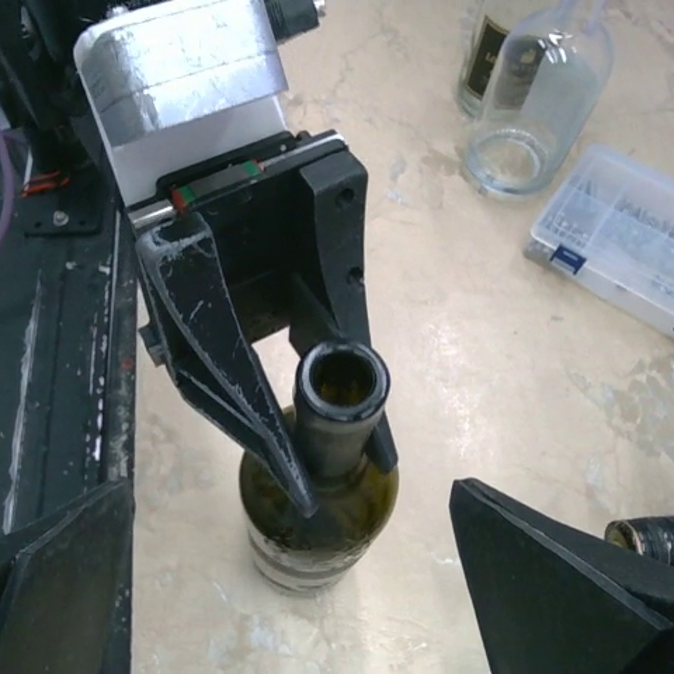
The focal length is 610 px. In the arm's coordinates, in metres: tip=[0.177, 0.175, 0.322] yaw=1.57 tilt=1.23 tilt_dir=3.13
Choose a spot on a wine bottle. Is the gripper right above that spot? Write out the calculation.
Wine bottle: pixel (309, 548)
Where the gripper would land: (281, 613)
Gap right in the image ≈ 0.011 m
Gap up in the image ≈ 0.010 m
Image right, in the arm's axes = (cos(yaw), sin(yaw)) = (cos(1.57), sin(1.57)) = (0.001, 1.000)
Image up, in the arm's axes = (-sin(yaw), cos(yaw)) = (-1.000, 0.001)
Move = gap right × image right + gap up × image up = 0.011 × (0.001, 1.000) + 0.010 × (-1.000, 0.001) = (-0.010, 0.011) m
Goal = tip + move = (0.177, 0.175) + (-0.010, 0.011) = (0.167, 0.186) m
Distance to move = √((-0.010)² + 0.011²) = 0.015 m
Lined up (within 0.02 m)? 0.015 < 0.02, so yes
